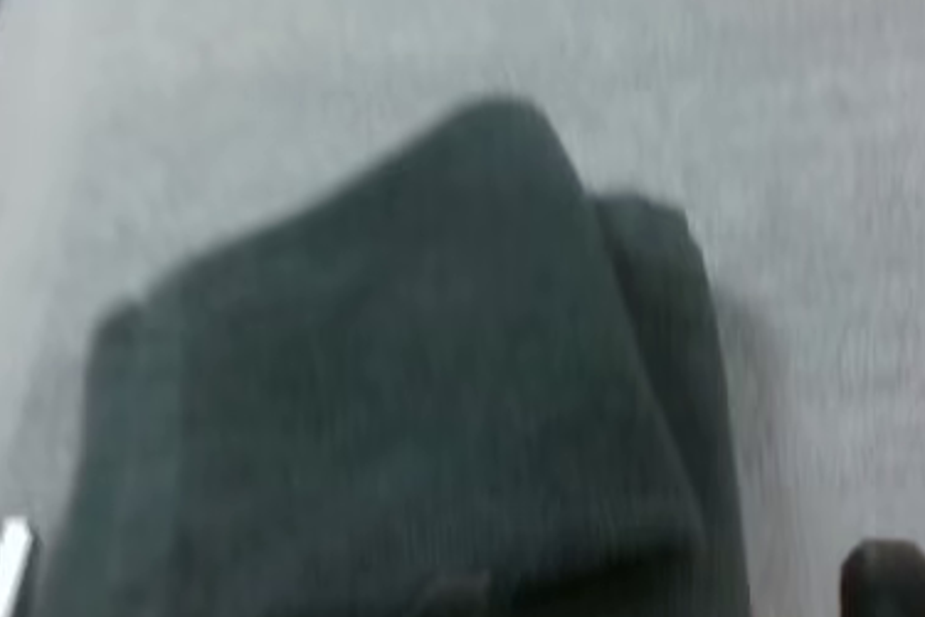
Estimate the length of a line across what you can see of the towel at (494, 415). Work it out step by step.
Physical size ~ 15.4 cm
Edges: (85, 438), (723, 403)
Size in pixels = sqrt((723 - 85)**2 + (438 - 403)**2) = 639 px
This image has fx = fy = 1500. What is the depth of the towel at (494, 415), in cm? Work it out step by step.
Distance from the camera = focal length * physical size / size in pixels = 1500 * 15.4 / 639 = 36.2 cm
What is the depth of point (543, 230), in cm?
36.1
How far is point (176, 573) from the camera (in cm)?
32.0
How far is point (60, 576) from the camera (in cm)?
33.4
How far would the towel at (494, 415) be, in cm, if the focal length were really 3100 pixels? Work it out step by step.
Distance from the camera = focal length * physical size / size in pixels = 3100 * 15.4 / 639 = 74.7 cm
